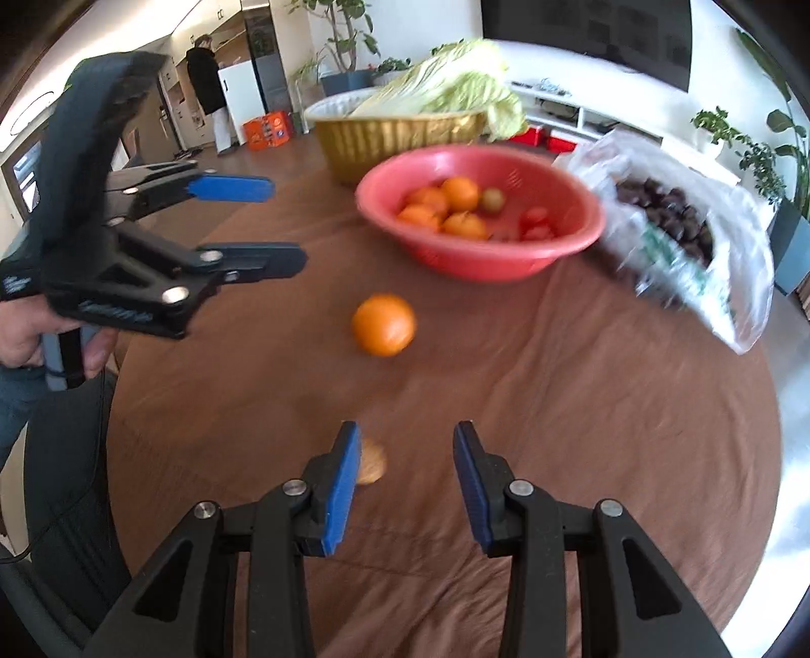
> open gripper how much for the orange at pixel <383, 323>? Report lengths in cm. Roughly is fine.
Around 4 cm across.
